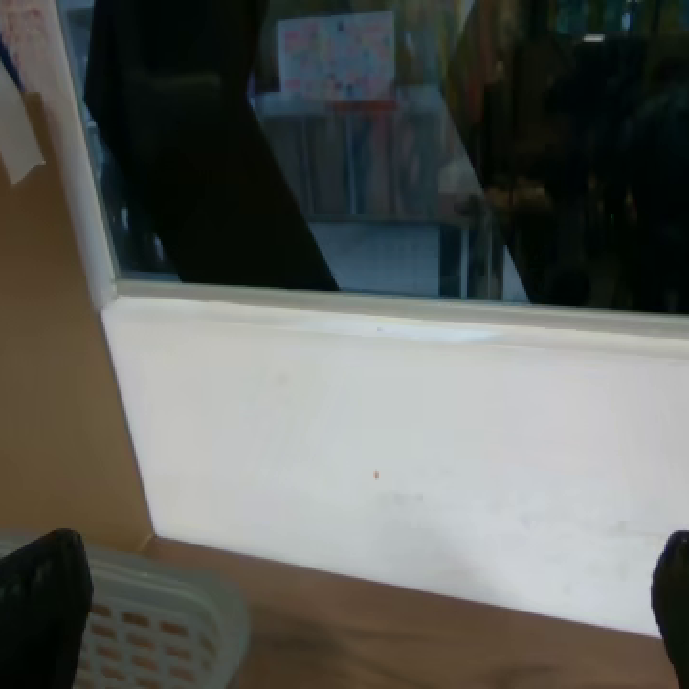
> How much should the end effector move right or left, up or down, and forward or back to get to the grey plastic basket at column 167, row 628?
Left by 151 millimeters; down by 328 millimeters; forward by 256 millimeters
